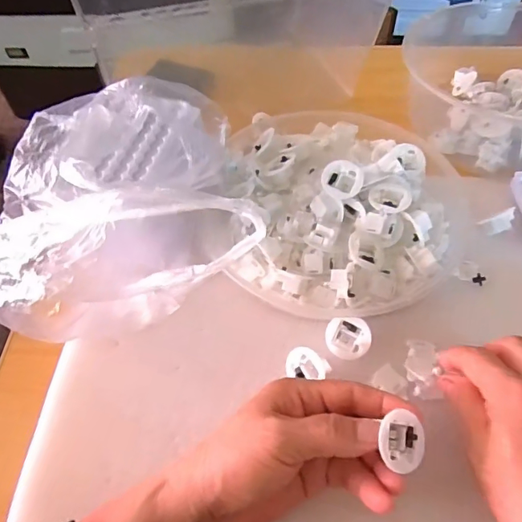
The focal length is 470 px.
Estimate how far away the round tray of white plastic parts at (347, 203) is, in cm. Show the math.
Opposite edges: (227, 267), (458, 267)
Actual span ≈ 19.8 cm
Span in the image = 458 - 227 = 231 px
Depth = focal length * actual span / span in the image = 470 * 19.8 / 231 = 40.3 cm
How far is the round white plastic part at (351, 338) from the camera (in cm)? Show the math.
Opposite edges: (325, 338), (372, 338)
Actual span ≈ 3.5 cm
Span in the image = 372 - 325 = 47 px
Depth = focal length * actual span / span in the image = 470 * 3.5 / 47 = 35.0 cm
